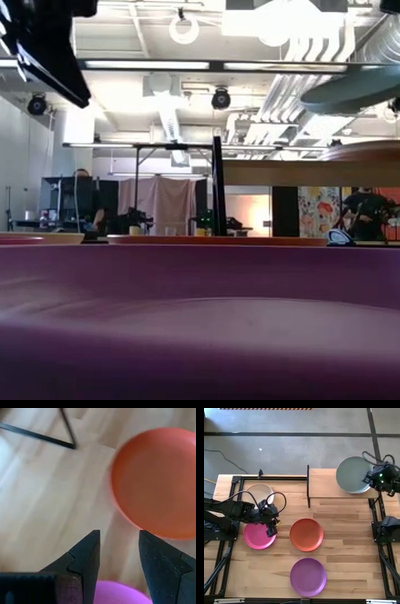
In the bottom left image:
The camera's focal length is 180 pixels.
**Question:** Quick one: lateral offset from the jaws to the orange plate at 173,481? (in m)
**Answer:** Best guess: 0.107 meters right.

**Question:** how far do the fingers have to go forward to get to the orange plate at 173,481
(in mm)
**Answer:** Estimated 206 millimeters.

